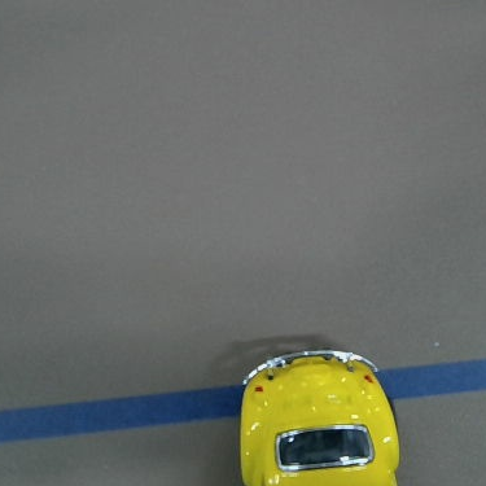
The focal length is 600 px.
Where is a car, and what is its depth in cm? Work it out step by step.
Position in the image: (318, 433)
Endpoints: (240, 457), (398, 446)
Span in pixels = √((398 - 240)² + (457 - 446)²) = 158 px
Physical span ≈ 4.4 cm
Depth = focal length × physical span / span in pixels = 600 × 4.4 / 158 = 16.7 cm
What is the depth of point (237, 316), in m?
0.198
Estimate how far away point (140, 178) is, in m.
0.201
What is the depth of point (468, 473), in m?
0.195
